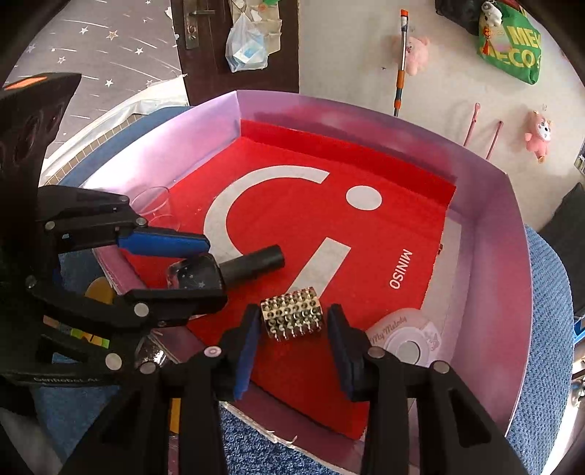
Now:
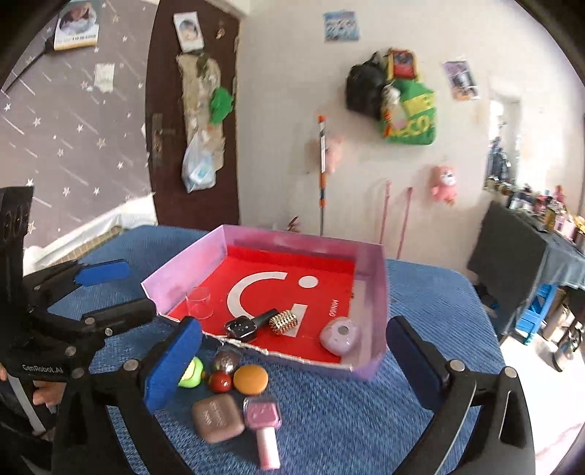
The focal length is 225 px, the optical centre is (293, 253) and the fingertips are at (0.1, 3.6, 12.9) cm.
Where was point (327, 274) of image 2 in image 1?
[401, 192]
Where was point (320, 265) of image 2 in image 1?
[391, 173]
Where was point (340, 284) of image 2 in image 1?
[421, 219]
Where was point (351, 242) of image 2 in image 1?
[452, 146]
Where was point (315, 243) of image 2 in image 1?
[389, 133]
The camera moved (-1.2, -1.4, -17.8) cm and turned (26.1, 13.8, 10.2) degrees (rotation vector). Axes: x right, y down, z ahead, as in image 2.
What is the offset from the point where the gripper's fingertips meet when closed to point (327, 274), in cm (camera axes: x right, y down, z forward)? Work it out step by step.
In image 1: (401, 192)
Lens distortion: too large to triangulate
Estimated depth: about 38.7 cm
Right of the camera: about 6.0 cm
Down from the camera: about 3.7 cm
Offset = (right, down, depth) - fingertips = (6.0, 3.7, 38.7) - (0.1, 3.6, 12.9) = (5.9, 0.1, 25.8) cm
Between the fingers? no
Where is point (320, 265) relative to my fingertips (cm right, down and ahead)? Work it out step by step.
In image 1: (391, 173)
Lens distortion: too large to triangulate
Estimated depth: about 39.4 cm
Right of the camera: about 4.9 cm
Down from the camera: about 2.2 cm
Offset = (right, down, depth) - fingertips = (4.9, 2.2, 39.4) - (0.1, 3.6, 12.9) = (4.8, -1.4, 26.5) cm
Between the fingers? no
